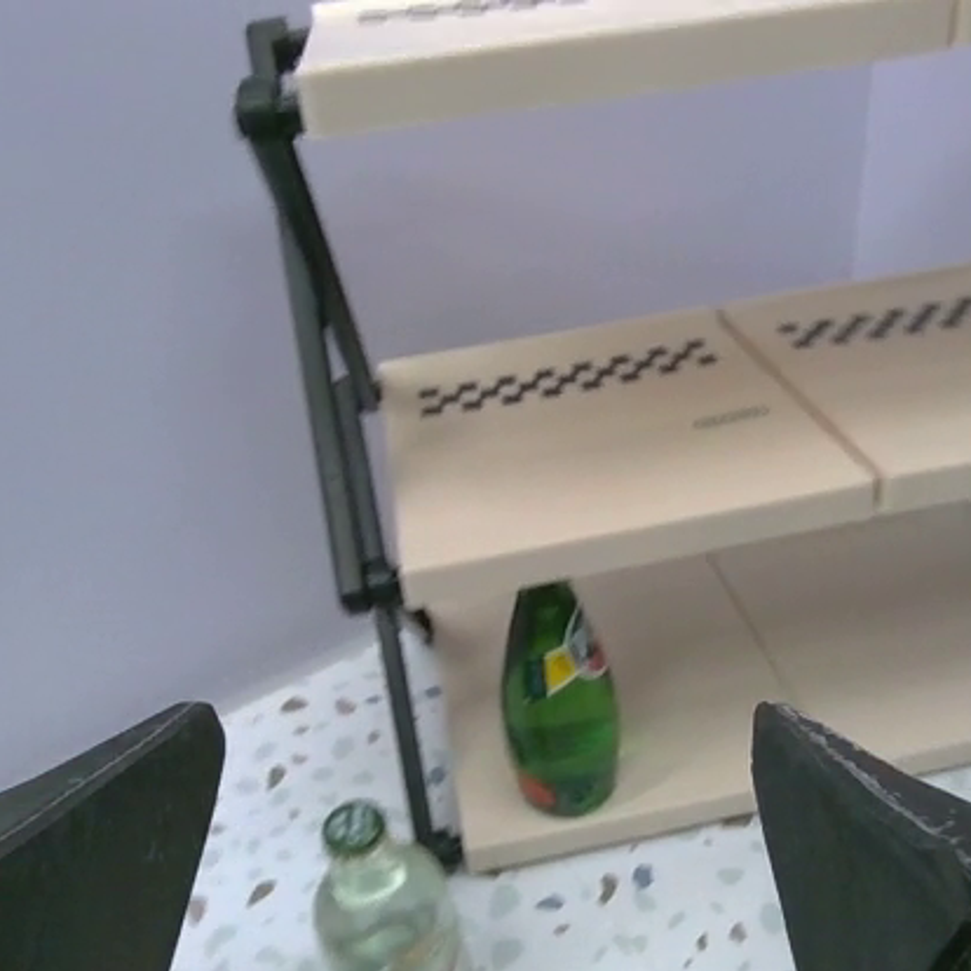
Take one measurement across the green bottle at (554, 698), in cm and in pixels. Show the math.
Actual size ≈ 6.2 cm
Edges: (503, 698), (615, 698)
Size in the image = 615 − 503 = 112 px
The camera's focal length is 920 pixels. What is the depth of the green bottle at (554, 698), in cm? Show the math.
Distance = focal length × actual size ÷ size in the image = 920 × 6.2 ÷ 112 = 50.9 cm
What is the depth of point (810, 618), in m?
0.667
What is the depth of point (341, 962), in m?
0.405
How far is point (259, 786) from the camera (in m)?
0.628
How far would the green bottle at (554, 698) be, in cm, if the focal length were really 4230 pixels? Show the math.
Distance = focal length × actual size ÷ size in the image = 4230 × 6.2 ÷ 112 = 234.2 cm
